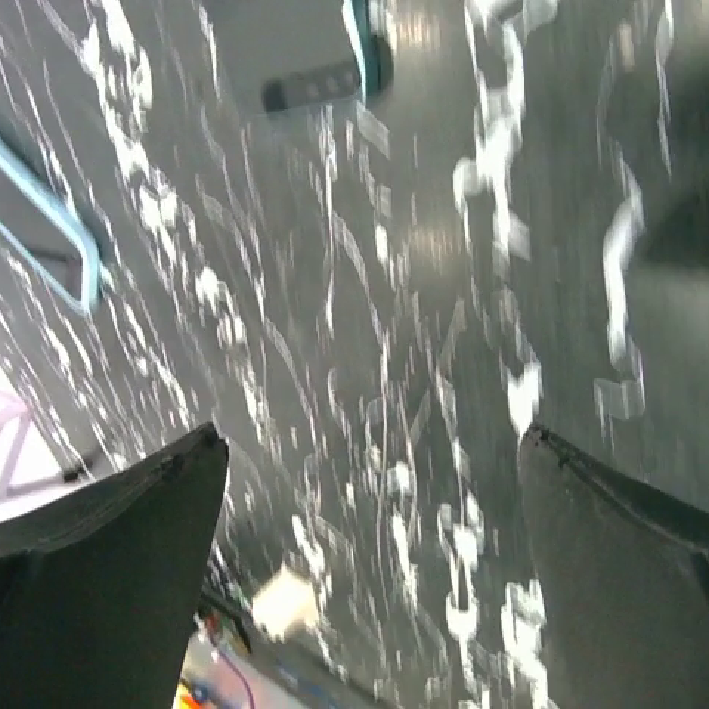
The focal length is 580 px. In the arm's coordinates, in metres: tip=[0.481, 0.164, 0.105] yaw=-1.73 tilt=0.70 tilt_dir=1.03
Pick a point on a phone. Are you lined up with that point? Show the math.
Phone: at (290, 52)
Spot straight below the gripper: (526, 302)
Error right in the picture ~ -0.105 m
Error up in the picture ~ 0.071 m
Picture right, in the arm's axes = (cos(yaw), sin(yaw)) = (cos(-1.73), sin(-1.73)) = (-0.159, -0.987)
Picture up, in the arm's axes = (-sin(yaw), cos(yaw)) = (0.987, -0.159)
Move = error right * picture right + error up * picture up = -0.105 * (-0.159, -0.987) + 0.071 * (0.987, -0.159) = (0.087, 0.092) m
Target = tip + move = (0.481, 0.164) + (0.087, 0.092) = (0.568, 0.256) m
Distance to move = sqrt(0.087**2 + 0.092**2) = 0.127 m
Lined up (within 0.02 m)? 0.127 >= 0.02, so no
